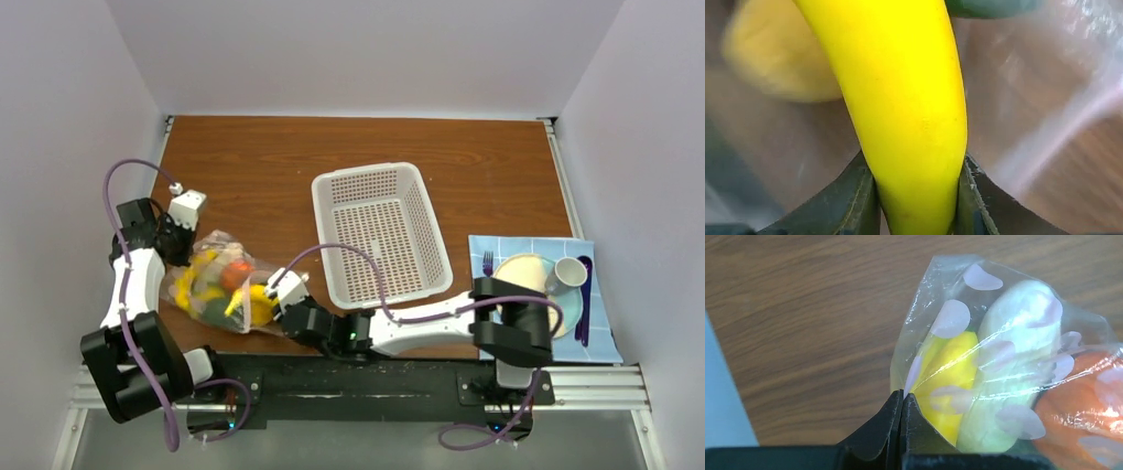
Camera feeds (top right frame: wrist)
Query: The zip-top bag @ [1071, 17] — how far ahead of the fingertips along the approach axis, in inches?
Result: 4.2
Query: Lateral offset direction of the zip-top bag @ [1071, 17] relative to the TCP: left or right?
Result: right
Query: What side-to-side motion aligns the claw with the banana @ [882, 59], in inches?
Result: 0.3 left
